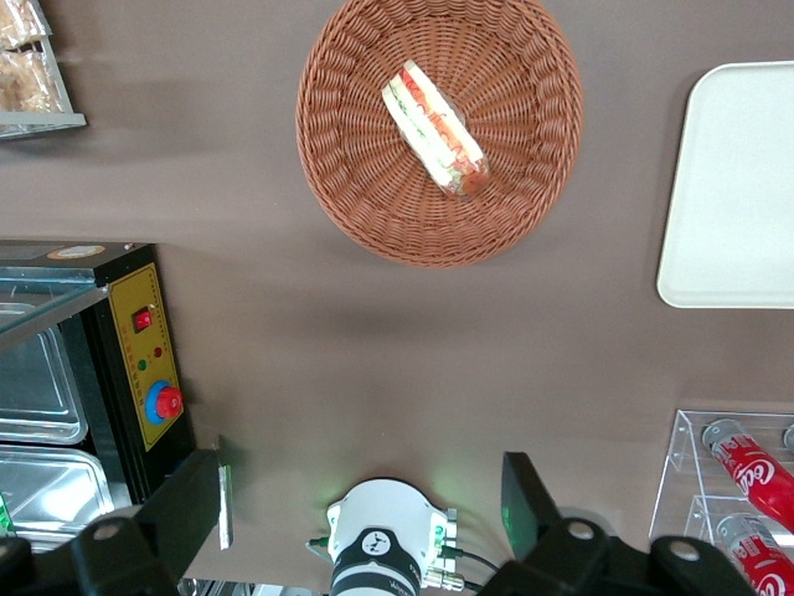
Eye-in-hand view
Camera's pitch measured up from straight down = 22°
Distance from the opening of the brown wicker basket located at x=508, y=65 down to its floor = 5 centimeters
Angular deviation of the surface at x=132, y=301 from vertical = 1°
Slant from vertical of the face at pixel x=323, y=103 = 31°
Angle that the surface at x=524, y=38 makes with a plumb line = 25°
